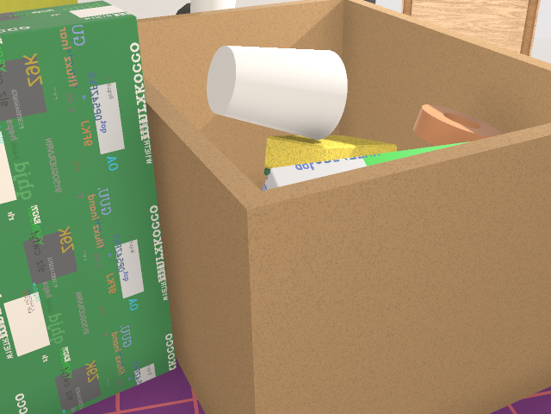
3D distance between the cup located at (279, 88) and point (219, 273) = 19.5 centimetres
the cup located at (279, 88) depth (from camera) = 51.5 centimetres
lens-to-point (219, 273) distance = 37.4 centimetres
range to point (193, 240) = 41.1 centimetres
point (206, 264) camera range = 39.6 centimetres
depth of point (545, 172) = 39.5 centimetres
